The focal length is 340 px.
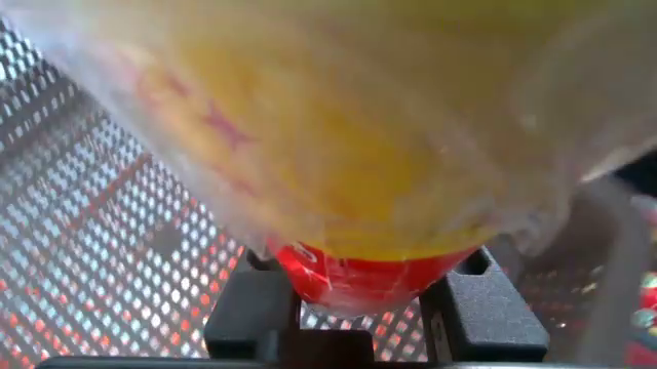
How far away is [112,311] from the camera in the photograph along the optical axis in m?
0.250

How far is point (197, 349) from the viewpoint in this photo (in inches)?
9.25

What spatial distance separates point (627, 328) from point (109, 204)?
0.356m

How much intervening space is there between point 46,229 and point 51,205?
2.2 centimetres

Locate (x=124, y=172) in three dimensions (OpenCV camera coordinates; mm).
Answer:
(-180, -15, 296)

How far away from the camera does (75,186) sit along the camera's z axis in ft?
0.966

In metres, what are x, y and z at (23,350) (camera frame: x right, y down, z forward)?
(-0.223, 0.118, 0.244)

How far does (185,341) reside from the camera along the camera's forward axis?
237 millimetres

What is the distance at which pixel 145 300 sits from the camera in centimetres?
25.1

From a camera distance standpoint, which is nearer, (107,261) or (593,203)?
(593,203)

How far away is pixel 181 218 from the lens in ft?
0.903

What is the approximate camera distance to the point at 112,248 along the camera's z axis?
0.269 metres

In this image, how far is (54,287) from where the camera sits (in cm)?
26.0

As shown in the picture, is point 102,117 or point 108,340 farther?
point 102,117

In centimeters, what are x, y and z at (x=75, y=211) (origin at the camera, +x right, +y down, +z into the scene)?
(-21.6, 1.9, 28.5)

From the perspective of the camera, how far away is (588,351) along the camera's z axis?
15.5 cm

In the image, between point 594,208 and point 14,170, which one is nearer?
point 594,208

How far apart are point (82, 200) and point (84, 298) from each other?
0.086 m

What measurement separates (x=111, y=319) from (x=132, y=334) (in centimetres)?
2.2

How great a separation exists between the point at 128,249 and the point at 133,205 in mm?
38

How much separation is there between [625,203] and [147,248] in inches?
12.61
